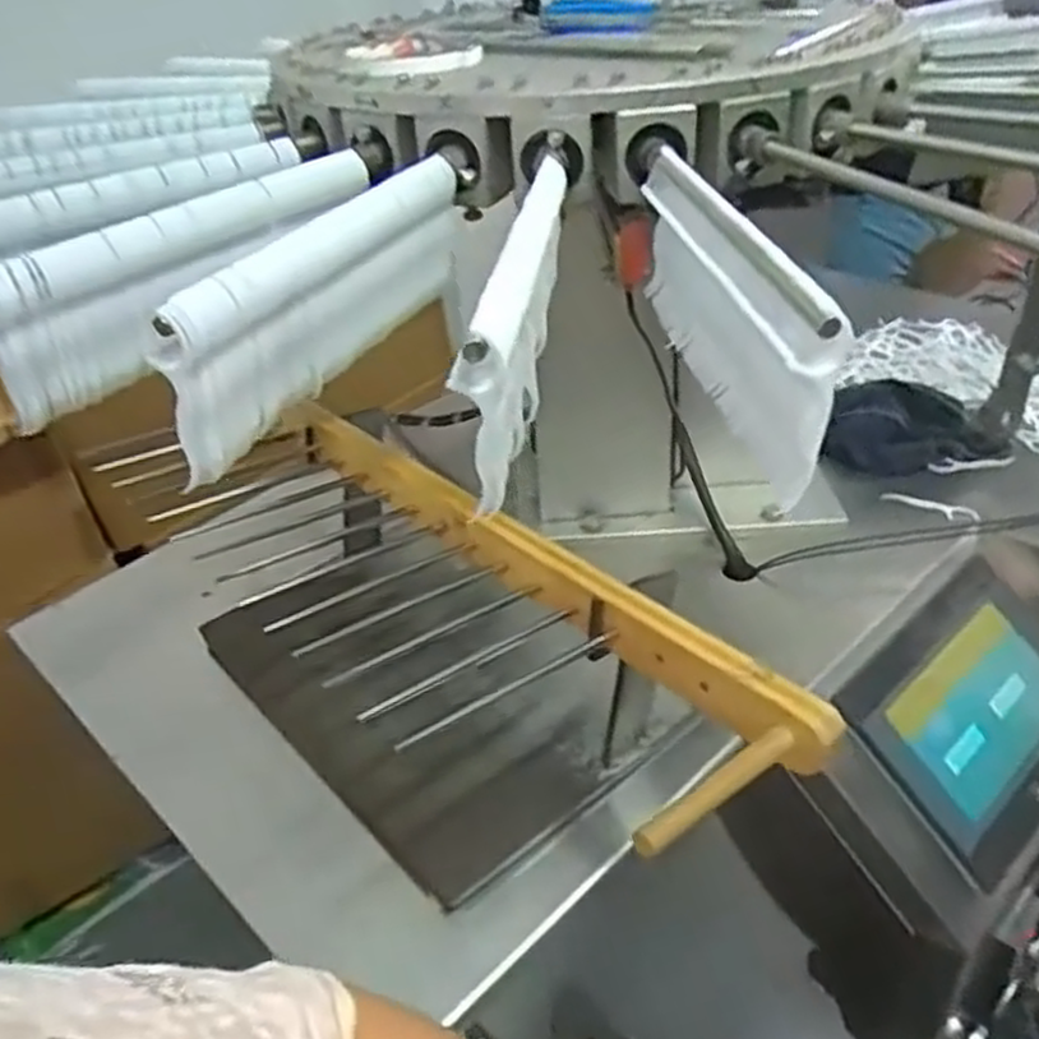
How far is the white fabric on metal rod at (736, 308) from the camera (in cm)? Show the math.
Opposite edges: (660, 147), (786, 512)
Actual size ≈ 16.3 cm
Size in the image = √((786 − 660)² + (512 − 147)²) = 386 px
Focal length ≈ 940 px
Depth = focal length × actual size / size in the image = 940 × 16.3 / 386 = 39.7 cm
